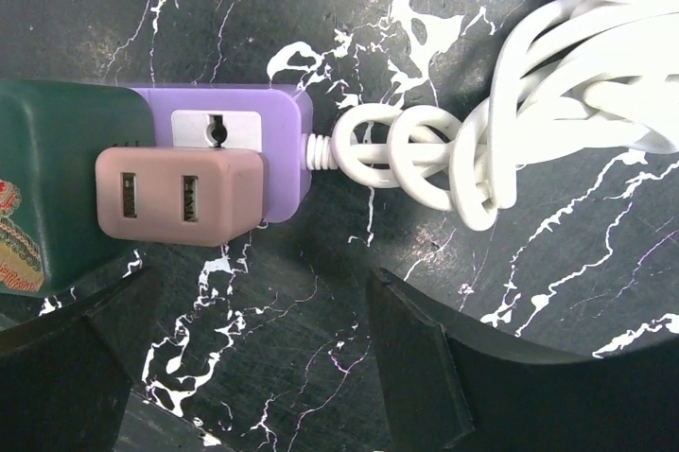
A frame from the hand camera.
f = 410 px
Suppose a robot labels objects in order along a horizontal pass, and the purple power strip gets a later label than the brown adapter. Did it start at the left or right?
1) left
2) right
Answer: 1
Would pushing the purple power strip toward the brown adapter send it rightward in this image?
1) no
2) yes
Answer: 1
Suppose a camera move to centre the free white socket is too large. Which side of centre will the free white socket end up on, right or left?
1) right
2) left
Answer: 1
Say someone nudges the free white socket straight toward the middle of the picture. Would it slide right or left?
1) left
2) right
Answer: 2
